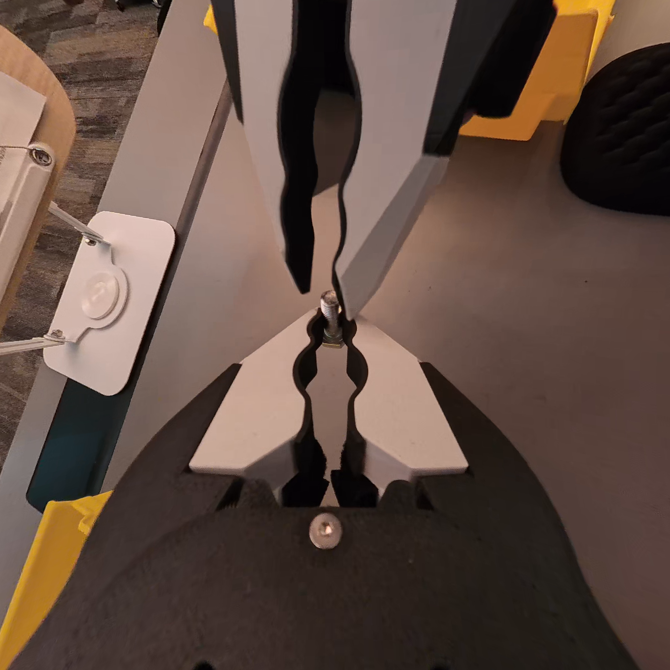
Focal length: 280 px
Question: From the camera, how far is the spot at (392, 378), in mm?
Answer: The camera is 89 mm from the spot at (392, 378).

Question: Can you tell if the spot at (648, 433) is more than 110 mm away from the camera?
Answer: Yes.

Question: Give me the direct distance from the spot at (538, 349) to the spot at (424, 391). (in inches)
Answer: Around 7.5 in.

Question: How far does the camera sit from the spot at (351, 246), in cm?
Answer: Roughly 9.1 cm from the viewpoint.

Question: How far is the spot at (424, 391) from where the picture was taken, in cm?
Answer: Depth: 8.4 cm.

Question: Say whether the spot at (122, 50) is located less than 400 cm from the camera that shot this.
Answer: Yes.

